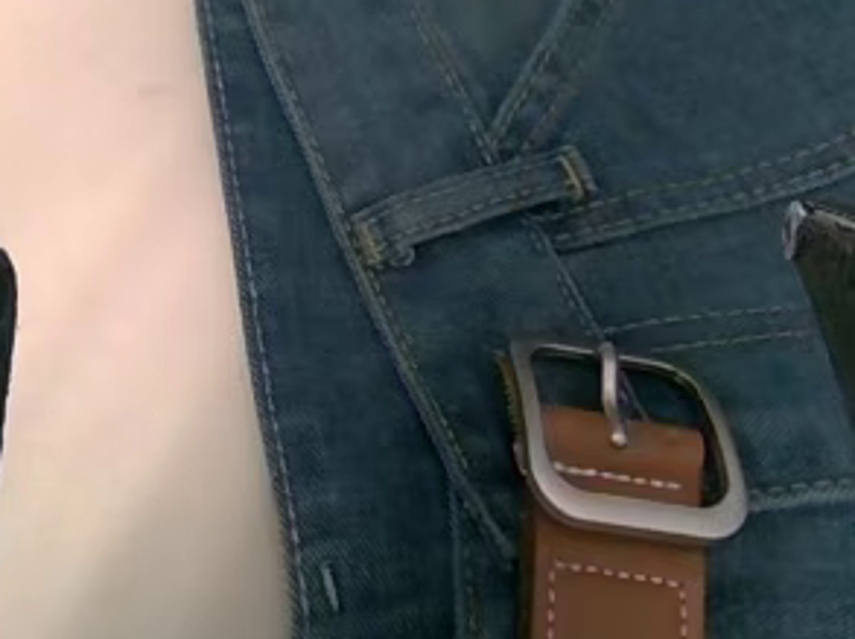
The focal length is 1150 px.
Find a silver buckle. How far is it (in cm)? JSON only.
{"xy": [587, 509], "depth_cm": 19.4}
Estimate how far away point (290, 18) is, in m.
0.28
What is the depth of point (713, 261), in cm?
24.6
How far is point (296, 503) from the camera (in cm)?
22.8
